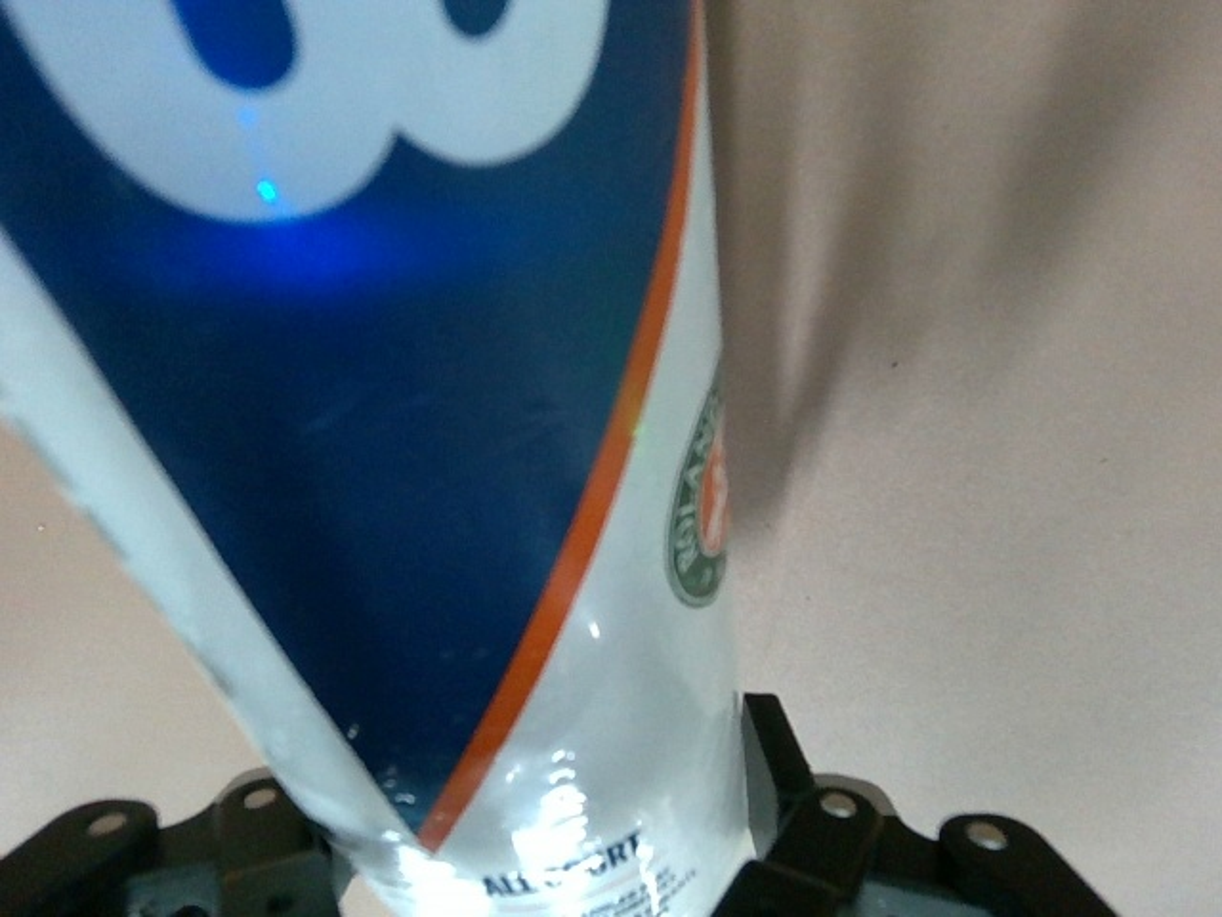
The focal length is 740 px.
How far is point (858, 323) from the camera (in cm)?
14.8
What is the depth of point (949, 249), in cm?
13.6
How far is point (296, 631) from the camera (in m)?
0.08
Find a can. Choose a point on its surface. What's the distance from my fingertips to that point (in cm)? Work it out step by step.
Where the fingertips would meet: at (570, 746), depth ≈ 16.4 cm
Can: at (480, 440), depth ≈ 7.3 cm
Ahead = object depth - fingertip depth = 7.3 - 16.4 = -9.1 cm
Right of the fingertips ≈ -0.3 cm
Down from the fingertips ≈ -6.5 cm
Total distance = √(ahead² + right² + down²) = √((-9.1)² + (-0.3)² + (-6.5)²) = 11.2 cm
